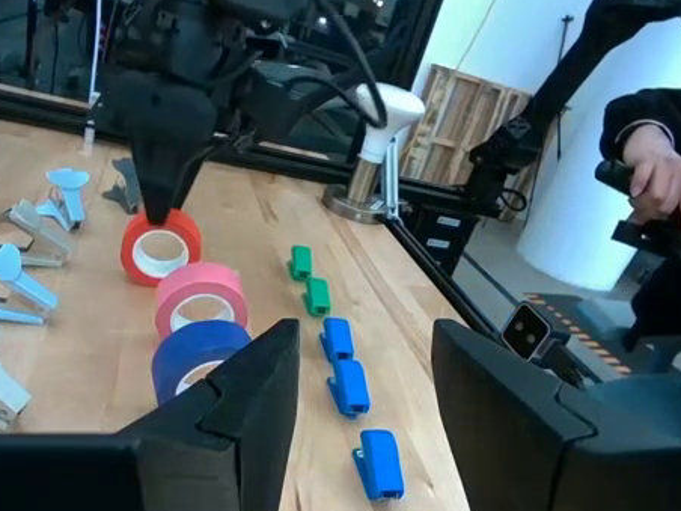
Estimate how far from the lens the spot at pixel (427, 483) is.
=> About 32.0 centimetres
Measure how much further back the spot at pixel (537, 20) is relative to the spot at pixel (276, 175).
=> About 260.1 centimetres
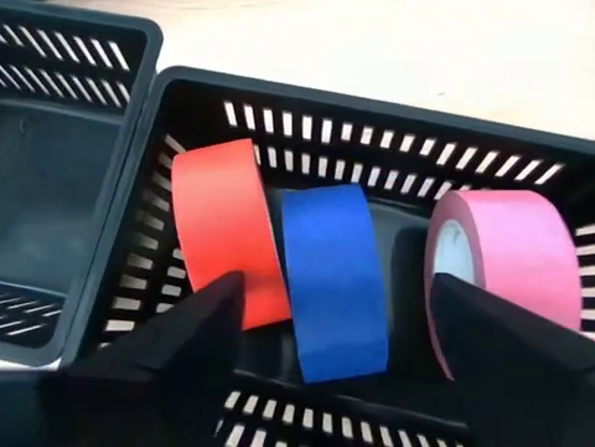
Estimate how far from the lens the spot at pixel (181, 93) is.
=> About 13.4 centimetres
